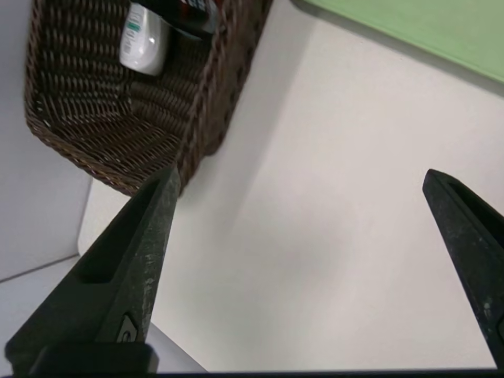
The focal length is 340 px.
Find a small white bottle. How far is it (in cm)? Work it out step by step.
Location: (143, 50)
Edge pixels: (122, 33), (167, 46)
Span in pixels = sqrt((167 - 122)**2 + (46 - 33)**2) = 47 px
True span ~ 4.4 cm
Depth = focal length * true span / span in pixels = 340 * 4.4 / 47 = 31.8 cm
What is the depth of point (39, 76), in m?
0.313
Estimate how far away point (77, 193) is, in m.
0.455
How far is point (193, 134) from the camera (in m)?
0.252
